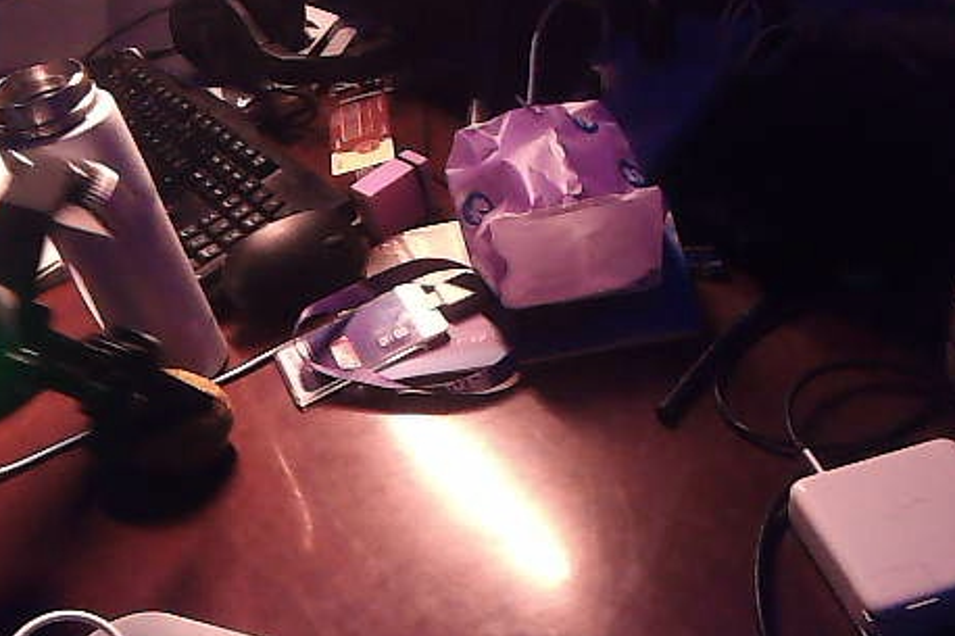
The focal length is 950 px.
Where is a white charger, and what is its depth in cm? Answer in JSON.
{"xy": [910, 530], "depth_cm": 40.7}
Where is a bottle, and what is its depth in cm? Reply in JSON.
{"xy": [53, 113], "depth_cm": 49.5}
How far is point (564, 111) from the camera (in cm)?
59.9
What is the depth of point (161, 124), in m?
0.840
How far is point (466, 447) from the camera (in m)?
0.537
